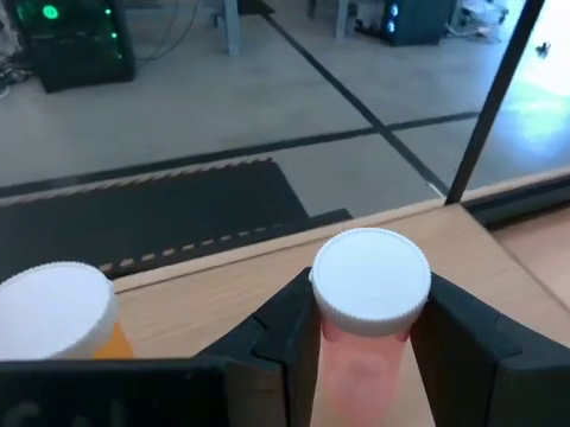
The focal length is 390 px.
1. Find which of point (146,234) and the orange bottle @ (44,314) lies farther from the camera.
point (146,234)
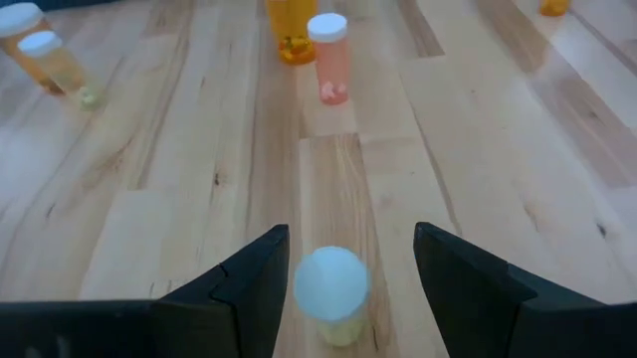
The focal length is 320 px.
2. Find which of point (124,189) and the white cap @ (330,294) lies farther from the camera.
point (124,189)
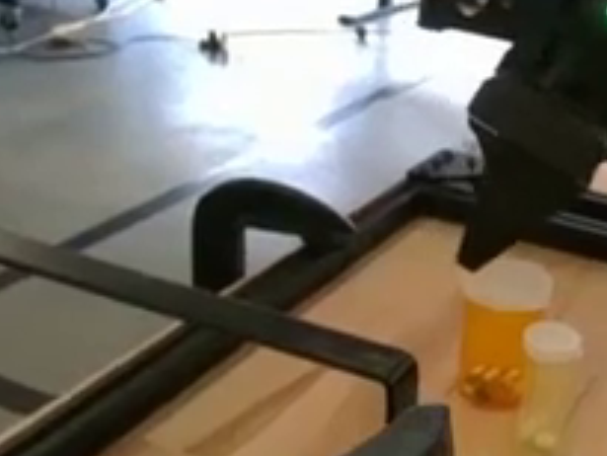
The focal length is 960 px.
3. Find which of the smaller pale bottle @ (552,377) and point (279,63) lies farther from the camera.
point (279,63)
